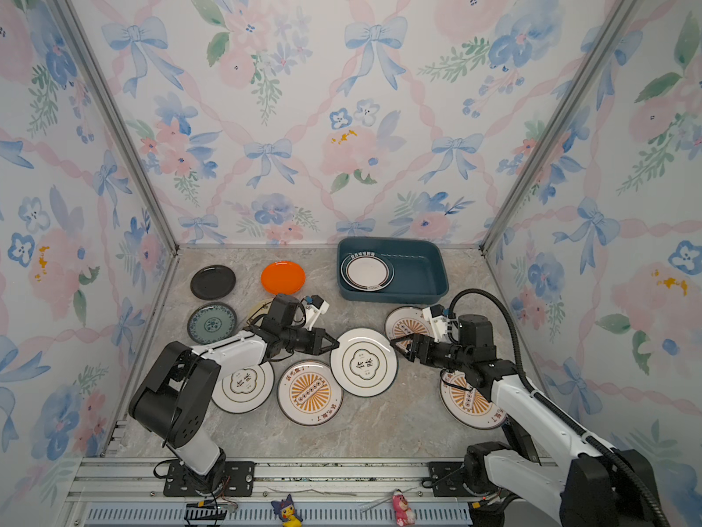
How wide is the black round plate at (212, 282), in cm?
15.2
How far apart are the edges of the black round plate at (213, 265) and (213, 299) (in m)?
0.124
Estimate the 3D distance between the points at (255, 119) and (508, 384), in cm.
87.3
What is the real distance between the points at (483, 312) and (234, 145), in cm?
93.1
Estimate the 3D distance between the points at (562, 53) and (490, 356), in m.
0.744
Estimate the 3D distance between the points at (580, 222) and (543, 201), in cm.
15.8
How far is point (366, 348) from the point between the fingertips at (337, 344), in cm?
7.8
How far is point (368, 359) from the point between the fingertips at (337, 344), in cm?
8.9
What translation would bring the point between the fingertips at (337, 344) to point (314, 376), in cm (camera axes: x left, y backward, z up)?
6.1, -4.8, -9.8
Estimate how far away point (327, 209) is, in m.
1.147
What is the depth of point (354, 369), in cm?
84.7
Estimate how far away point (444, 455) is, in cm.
79.4
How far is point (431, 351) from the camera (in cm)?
75.1
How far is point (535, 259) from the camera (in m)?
1.010
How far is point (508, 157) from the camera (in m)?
0.994
